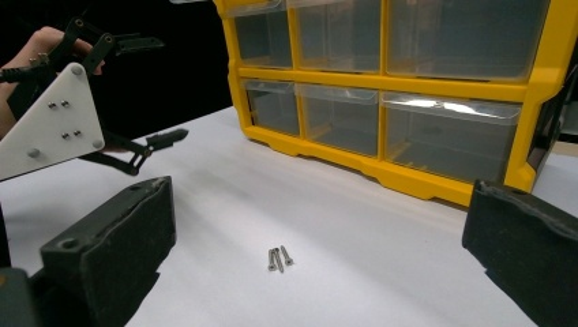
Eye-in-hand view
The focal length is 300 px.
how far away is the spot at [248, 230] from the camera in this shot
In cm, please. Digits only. 29.4
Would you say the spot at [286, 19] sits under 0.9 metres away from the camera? yes
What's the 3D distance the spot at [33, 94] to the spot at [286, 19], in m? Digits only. 0.261
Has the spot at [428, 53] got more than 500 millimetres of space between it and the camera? no
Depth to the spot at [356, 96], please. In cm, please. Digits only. 31.4
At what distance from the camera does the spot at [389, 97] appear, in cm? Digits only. 28.9
